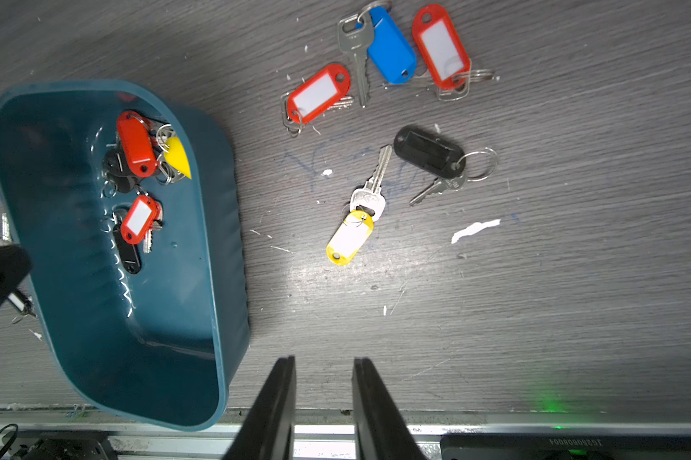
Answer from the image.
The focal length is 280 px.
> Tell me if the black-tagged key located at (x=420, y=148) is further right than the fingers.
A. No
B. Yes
B
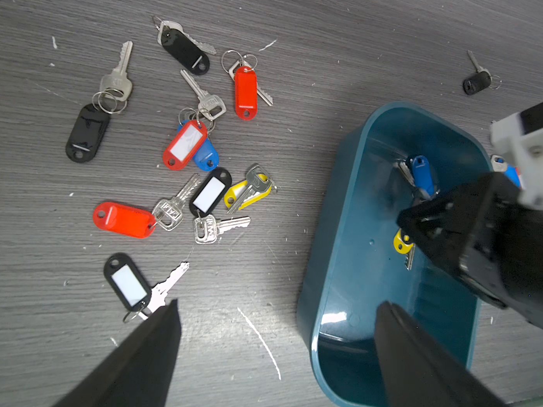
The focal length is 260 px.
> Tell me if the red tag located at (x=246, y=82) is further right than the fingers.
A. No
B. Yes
A
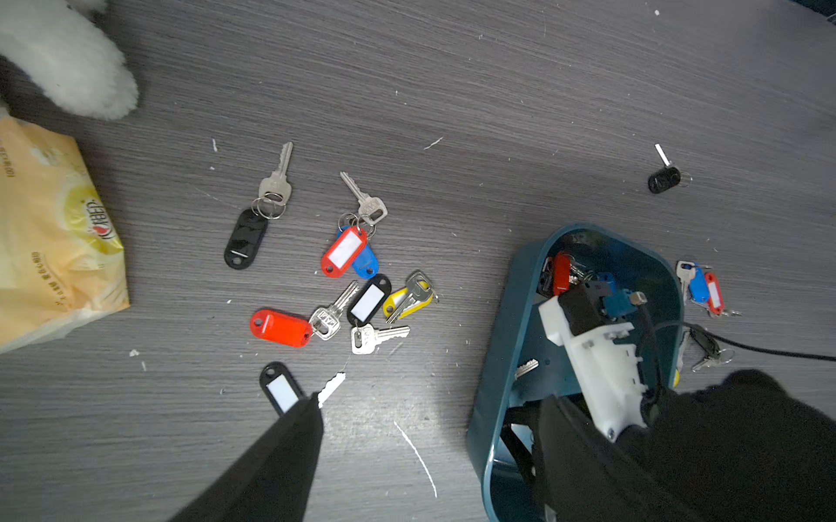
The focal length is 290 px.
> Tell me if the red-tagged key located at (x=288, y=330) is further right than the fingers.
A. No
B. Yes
A
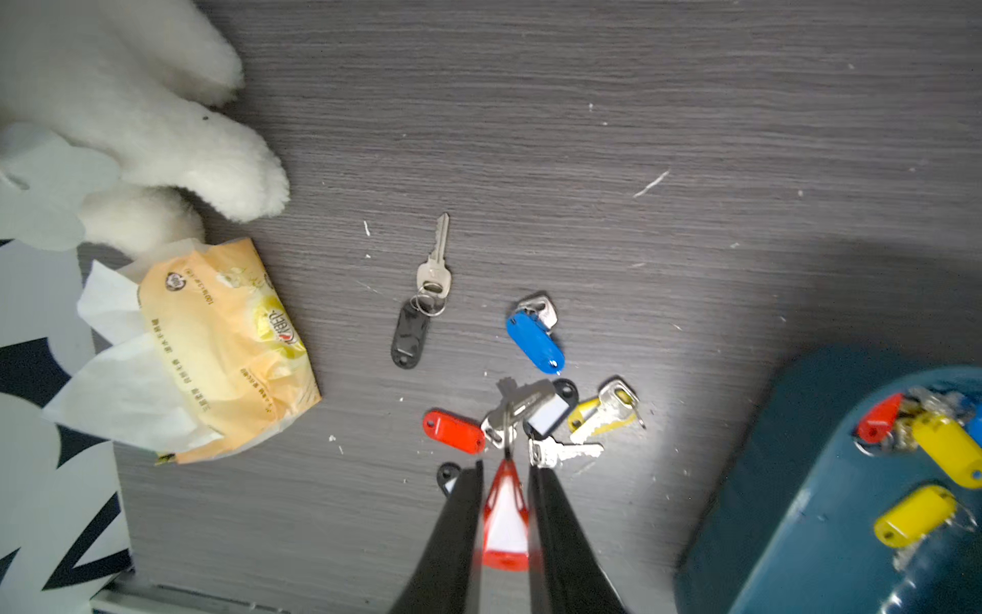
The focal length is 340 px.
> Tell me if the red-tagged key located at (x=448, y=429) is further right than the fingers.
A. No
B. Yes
A
